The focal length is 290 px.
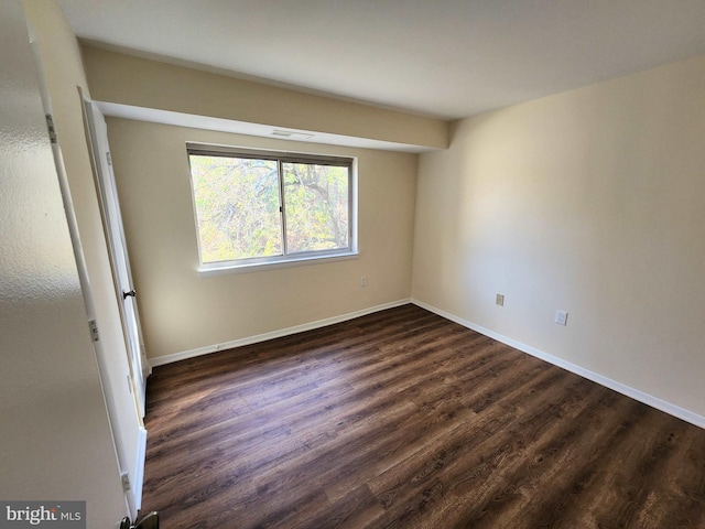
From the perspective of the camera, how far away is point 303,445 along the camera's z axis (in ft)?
5.80

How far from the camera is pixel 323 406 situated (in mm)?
2107

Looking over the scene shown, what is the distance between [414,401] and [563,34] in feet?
7.89

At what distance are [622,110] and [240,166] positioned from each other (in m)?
3.08

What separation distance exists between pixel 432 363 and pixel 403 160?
2433 mm

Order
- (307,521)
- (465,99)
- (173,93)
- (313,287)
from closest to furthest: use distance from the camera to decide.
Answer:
(307,521)
(173,93)
(465,99)
(313,287)

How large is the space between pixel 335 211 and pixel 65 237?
9.30 feet

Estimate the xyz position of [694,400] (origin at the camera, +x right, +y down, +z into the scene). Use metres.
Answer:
(2.28, 0.91, 1.93)

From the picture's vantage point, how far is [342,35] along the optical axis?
158 cm

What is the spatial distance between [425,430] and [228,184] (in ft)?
8.54

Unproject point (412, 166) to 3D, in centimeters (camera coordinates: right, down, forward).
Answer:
(77, -126, 375)

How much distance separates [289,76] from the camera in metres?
2.09

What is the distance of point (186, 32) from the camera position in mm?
1564

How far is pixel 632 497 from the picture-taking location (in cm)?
146

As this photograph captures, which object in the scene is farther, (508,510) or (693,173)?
(693,173)

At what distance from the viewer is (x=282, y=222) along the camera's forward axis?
3062 mm

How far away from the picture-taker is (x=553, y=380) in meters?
2.39

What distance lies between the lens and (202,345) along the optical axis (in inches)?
109

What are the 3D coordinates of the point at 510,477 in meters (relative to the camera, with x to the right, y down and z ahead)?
(0.85, 1.14, 1.56)

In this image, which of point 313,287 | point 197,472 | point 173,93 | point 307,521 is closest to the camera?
point 307,521

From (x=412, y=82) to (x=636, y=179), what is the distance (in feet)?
5.69

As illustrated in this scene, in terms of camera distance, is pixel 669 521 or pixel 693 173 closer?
pixel 669 521
